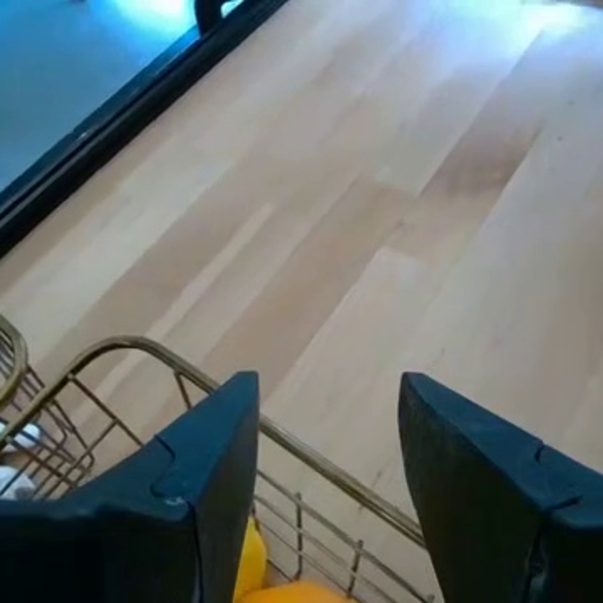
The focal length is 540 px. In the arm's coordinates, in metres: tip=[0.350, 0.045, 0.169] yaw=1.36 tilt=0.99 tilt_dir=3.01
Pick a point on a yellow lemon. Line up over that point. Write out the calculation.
Yellow lemon: pixel (255, 558)
Going straight down, the gripper lands at: (328, 492)
Offset right in the picture ≈ -0.036 m
Offset up in the picture ≈ 0.001 m
Picture right, in the arm's axes = (cos(yaw), sin(yaw)) = (cos(1.36), sin(1.36)) = (0.209, 0.978)
Picture up, in the arm's axes = (-sin(yaw), cos(yaw)) = (-0.978, 0.209)
Move = offset right × picture right + offset up × picture up = -0.036 × (0.209, 0.978) + 0.001 × (-0.978, 0.209) = (-0.009, -0.035) m
Target = tip + move = (0.350, 0.045) + (-0.009, -0.035) = (0.341, 0.010) m
Distance to move = √((-0.009)² + (-0.035)²) = 0.036 m
Already lined up (within 0.02 m)? 0.036 ≥ 0.02, so no
